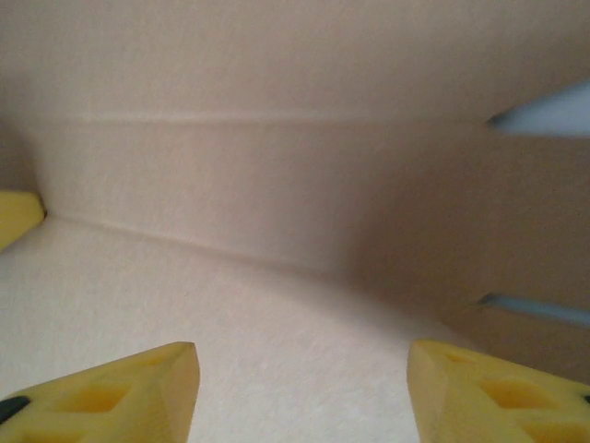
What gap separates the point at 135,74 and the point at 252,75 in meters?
0.066

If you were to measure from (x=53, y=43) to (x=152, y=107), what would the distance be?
86 millimetres

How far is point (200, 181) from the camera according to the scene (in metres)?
0.153

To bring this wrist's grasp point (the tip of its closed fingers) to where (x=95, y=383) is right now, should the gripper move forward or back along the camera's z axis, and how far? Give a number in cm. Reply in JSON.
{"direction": "back", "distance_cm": 2.3}

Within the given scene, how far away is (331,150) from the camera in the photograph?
0.411 ft

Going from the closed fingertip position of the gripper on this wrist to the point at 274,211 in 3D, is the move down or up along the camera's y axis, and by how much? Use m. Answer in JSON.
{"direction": "up", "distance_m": 0.039}

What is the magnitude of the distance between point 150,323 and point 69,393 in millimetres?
107

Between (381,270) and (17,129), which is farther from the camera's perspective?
(17,129)

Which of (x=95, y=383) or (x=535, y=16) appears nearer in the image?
(x=95, y=383)

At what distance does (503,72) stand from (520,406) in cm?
8.5

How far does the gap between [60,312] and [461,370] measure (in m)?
0.213

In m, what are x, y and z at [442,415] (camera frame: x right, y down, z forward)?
(0.030, 0.038, 0.072)

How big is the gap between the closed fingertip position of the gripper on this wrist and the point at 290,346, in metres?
0.045

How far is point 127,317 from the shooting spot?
0.582 feet

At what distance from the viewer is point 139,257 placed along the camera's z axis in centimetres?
17.2

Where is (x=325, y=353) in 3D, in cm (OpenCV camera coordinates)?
(1.1, 4.6, 13.0)

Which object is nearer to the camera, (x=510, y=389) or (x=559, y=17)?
(x=510, y=389)

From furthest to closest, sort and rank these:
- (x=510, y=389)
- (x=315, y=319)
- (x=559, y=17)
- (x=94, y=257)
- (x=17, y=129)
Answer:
(x=17, y=129), (x=94, y=257), (x=315, y=319), (x=559, y=17), (x=510, y=389)

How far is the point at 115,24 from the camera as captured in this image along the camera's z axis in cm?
17.1

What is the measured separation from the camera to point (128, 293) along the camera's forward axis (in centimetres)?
17.6

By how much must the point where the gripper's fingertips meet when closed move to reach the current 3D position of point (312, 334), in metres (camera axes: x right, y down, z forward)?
(0.004, 0.005, 0.039)

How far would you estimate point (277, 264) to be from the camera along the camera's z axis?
5.41 inches

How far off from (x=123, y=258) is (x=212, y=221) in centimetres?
5.9

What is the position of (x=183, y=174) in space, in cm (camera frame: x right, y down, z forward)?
(-4.8, -2.2, 15.7)

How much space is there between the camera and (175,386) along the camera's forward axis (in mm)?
79

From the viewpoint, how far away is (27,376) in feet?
0.734

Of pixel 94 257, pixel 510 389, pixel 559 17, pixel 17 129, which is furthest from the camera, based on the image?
pixel 17 129
